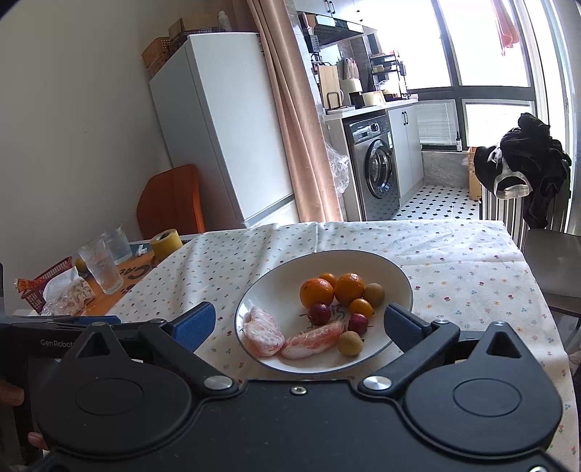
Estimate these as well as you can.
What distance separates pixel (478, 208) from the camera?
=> 1890 mm
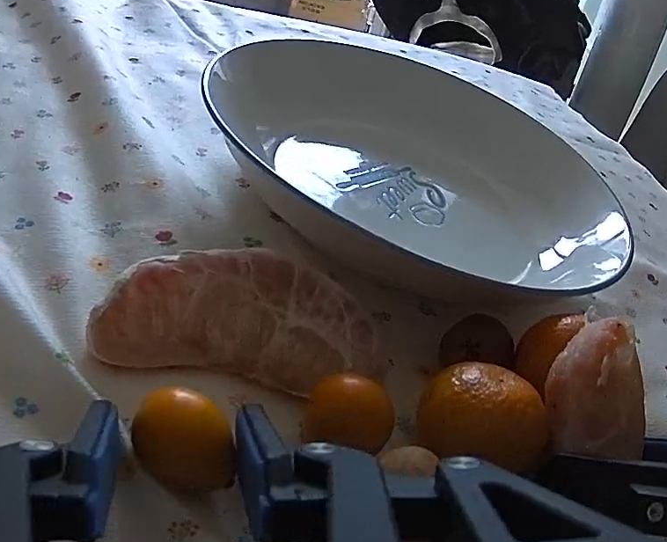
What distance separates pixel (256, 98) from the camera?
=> 300 mm
